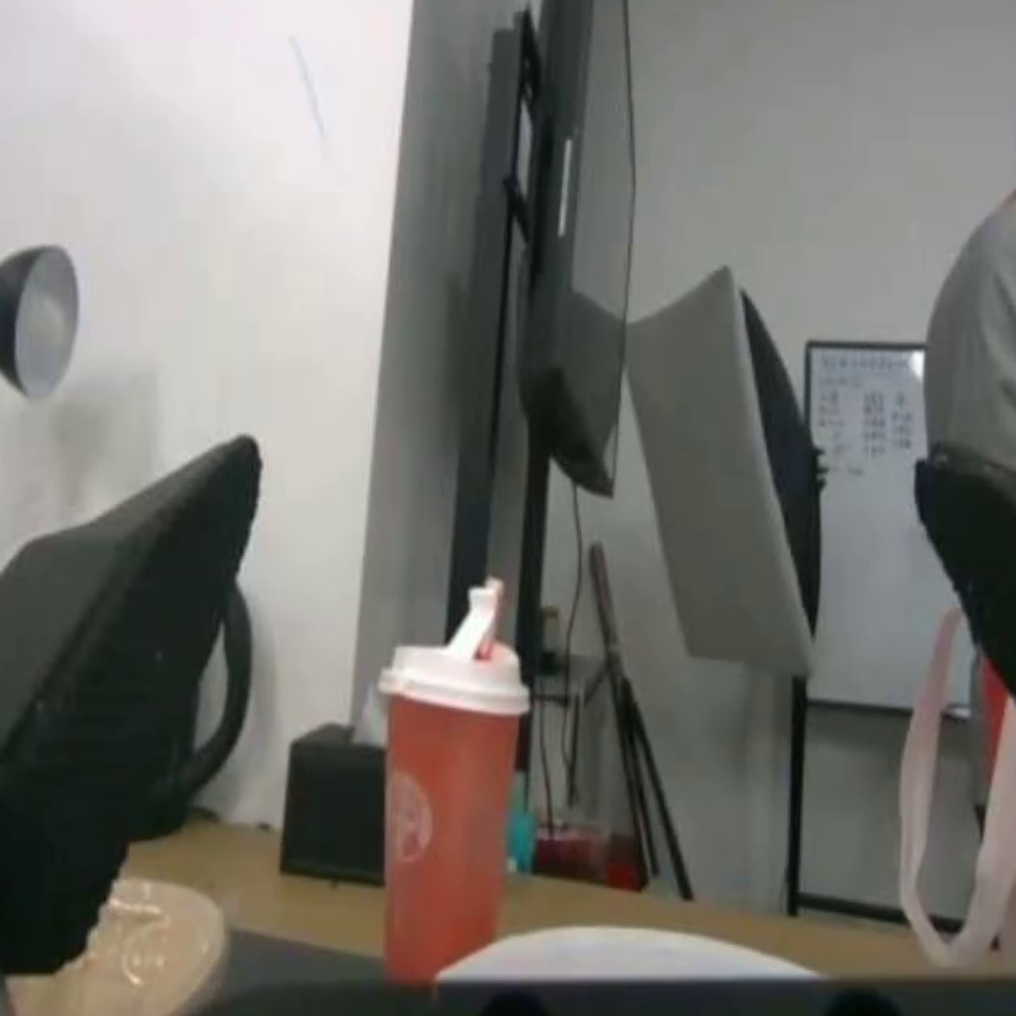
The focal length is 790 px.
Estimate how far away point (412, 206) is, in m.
0.99
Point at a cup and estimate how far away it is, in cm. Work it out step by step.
Pixel: (456, 705)
Edges: (387, 814), (507, 812)
Size in pixels = sqrt((507 - 387)^2 + (814 - 812)^2) = 120 px
Real size: about 6.7 cm
Distance from the camera = focal length * real size / size in pixels = 790 * 6.7 / 120 = 44.1 cm
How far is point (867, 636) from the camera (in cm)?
259.6
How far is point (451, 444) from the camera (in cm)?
114.3
